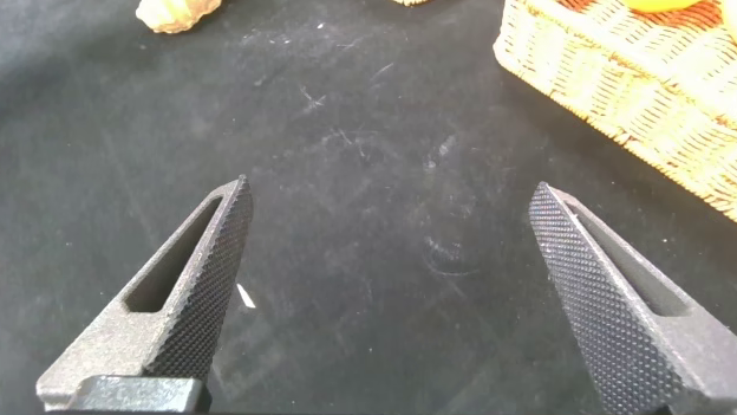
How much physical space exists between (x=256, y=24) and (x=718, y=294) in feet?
1.405

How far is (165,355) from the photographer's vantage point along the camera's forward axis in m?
0.077

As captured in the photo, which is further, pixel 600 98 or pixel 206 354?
pixel 600 98

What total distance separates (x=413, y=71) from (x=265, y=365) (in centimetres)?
25.5

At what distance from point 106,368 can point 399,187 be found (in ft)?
0.752

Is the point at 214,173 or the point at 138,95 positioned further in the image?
the point at 138,95

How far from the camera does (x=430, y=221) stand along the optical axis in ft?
0.881

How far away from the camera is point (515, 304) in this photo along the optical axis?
0.236 m

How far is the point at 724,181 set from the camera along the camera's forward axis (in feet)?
0.719

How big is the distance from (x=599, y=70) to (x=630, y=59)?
0.84 inches

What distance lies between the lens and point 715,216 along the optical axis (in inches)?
9.27

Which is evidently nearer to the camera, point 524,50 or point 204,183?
point 524,50

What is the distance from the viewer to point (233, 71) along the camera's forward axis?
367 mm

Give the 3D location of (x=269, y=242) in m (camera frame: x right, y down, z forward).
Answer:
(-0.074, 0.026, 0.285)

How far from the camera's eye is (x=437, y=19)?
0.346m

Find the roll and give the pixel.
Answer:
(176, 10)

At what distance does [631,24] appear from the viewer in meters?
0.297

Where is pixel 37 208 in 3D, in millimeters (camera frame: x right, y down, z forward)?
(-301, 1, 340)
